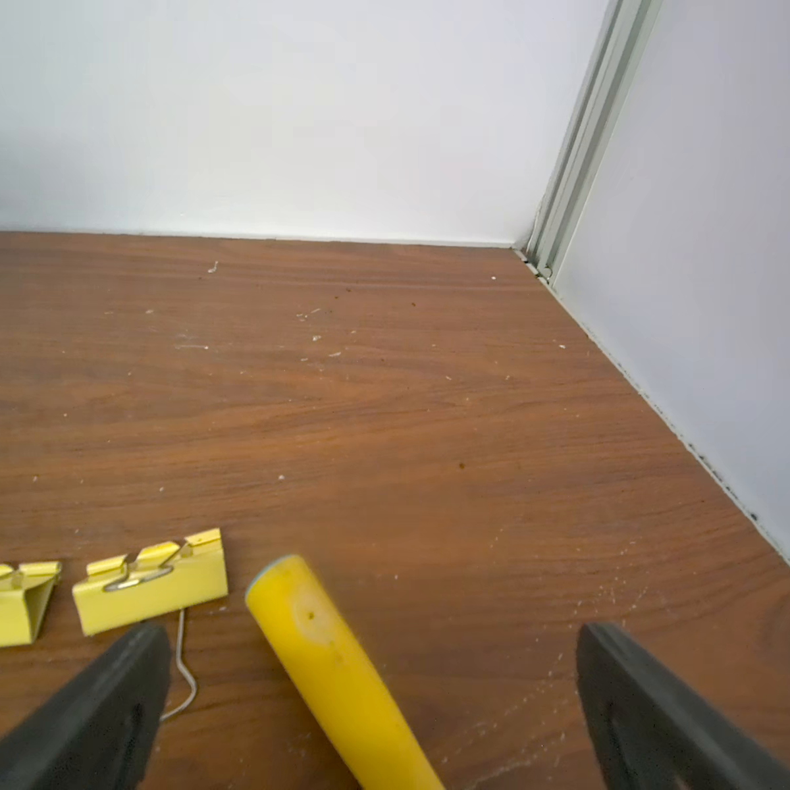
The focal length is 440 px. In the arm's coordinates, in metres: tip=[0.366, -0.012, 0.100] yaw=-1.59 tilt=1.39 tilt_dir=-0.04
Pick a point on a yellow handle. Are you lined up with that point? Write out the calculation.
Yellow handle: pixel (311, 637)
Where the gripper would land if it went straight down: (338, 758)
Error right in the image: about -0.011 m
Error up in the image: about 0.028 m
Image right, in the arm's axes = (cos(yaw), sin(yaw)) = (cos(-1.59), sin(-1.59)) = (-0.019, -1.000)
Image up, in the arm's axes = (-sin(yaw), cos(yaw)) = (1.000, -0.019)
Move = error right * image right + error up * image up = -0.011 * (-0.019, -1.000) + 0.028 * (1.000, -0.019) = (0.028, 0.010) m
Goal = tip + move = (0.366, -0.012) + (0.028, 0.010) = (0.394, -0.002) m
Length of the move = sqrt(0.028^2 + 0.010^2) = 0.030 m
Lined up (within 0.02 m)? 0.030 >= 0.02, so no
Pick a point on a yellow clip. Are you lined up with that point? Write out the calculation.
Yellow clip: pixel (174, 577)
Where the gripper would land if it went straight down: (338, 758)
Error right in the image: about -0.065 m
Error up in the image: about 0.052 m
Image right, in the arm's axes = (cos(yaw), sin(yaw)) = (cos(-1.59), sin(-1.59)) = (-0.019, -1.000)
Image up, in the arm's axes = (-sin(yaw), cos(yaw)) = (1.000, -0.019)
Move = error right * image right + error up * image up = -0.065 * (-0.019, -1.000) + 0.052 * (1.000, -0.019) = (0.053, 0.064) m
Goal = tip + move = (0.366, -0.012) + (0.053, 0.064) = (0.419, 0.052) m
Length of the move = sqrt(0.053^2 + 0.064^2) = 0.083 m
Lined up (within 0.02 m)? 0.083 >= 0.02, so no
